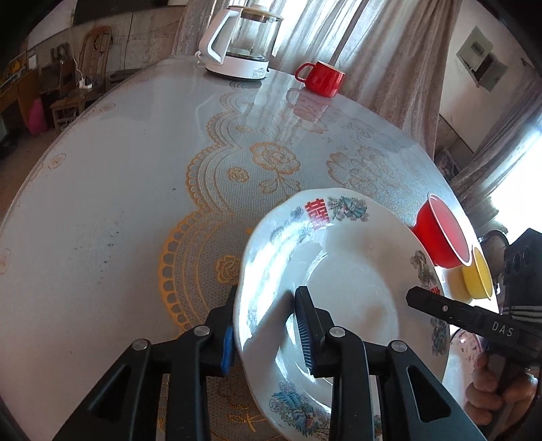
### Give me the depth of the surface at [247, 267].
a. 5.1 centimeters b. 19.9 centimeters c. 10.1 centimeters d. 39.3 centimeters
c. 10.1 centimeters

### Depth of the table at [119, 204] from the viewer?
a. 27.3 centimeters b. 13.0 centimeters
b. 13.0 centimeters

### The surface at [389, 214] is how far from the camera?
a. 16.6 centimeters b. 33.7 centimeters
a. 16.6 centimeters

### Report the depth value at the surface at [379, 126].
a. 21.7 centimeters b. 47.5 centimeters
b. 47.5 centimeters

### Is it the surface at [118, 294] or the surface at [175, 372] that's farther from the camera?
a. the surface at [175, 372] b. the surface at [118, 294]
b. the surface at [118, 294]

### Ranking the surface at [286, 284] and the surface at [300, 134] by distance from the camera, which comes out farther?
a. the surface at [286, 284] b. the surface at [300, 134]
b. the surface at [300, 134]

